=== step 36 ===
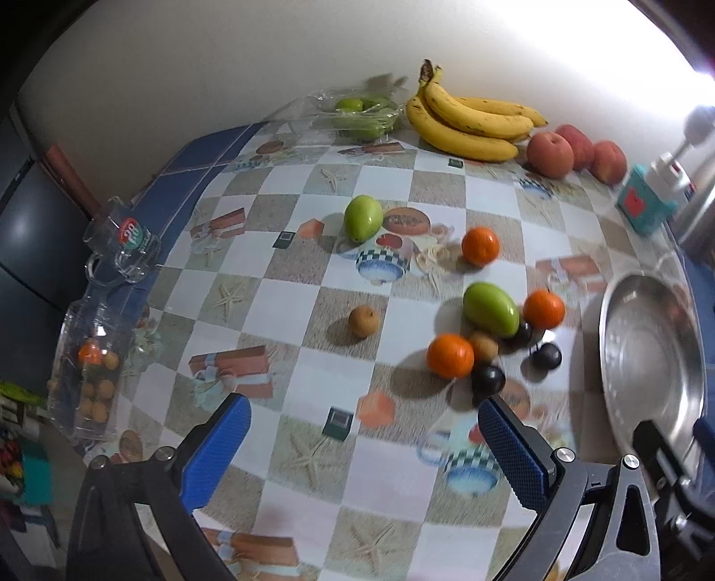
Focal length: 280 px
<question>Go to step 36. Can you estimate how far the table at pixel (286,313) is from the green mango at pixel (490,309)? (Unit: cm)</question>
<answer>approximately 18.0 centimetres</answer>
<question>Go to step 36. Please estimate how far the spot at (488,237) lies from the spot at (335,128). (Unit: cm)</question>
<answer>approximately 29.0 centimetres</answer>
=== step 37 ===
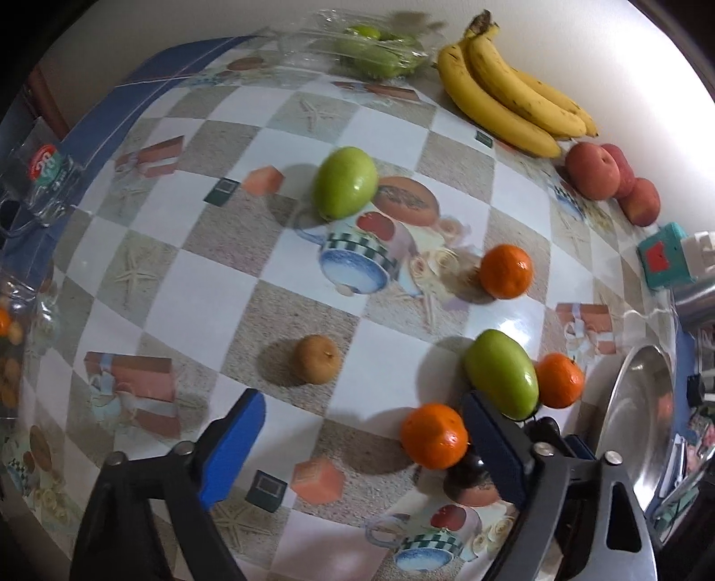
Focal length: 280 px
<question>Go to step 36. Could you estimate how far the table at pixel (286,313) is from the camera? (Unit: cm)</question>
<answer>approximately 25.4 centimetres</answer>
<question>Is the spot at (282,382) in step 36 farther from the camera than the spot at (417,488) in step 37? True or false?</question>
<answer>true</answer>
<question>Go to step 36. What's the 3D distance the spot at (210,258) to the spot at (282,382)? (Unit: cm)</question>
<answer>approximately 19.0 centimetres</answer>
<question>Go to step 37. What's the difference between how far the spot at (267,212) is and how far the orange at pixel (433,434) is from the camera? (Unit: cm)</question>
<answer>approximately 4.8 centimetres</answer>
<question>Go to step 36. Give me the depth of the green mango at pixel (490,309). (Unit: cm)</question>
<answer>approximately 19.4 centimetres</answer>
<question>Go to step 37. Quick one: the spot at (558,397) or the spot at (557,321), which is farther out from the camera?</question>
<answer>the spot at (557,321)</answer>
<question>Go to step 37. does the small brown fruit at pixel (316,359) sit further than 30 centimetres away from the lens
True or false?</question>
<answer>false</answer>
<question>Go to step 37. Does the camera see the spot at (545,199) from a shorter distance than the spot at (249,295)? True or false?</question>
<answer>false</answer>
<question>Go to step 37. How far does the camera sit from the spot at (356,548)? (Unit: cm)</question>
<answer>approximately 12.6 centimetres</answer>
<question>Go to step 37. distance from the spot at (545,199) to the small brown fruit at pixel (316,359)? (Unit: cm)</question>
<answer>approximately 25.3 centimetres</answer>
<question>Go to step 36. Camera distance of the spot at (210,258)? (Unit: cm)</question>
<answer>approximately 29.8 centimetres</answer>
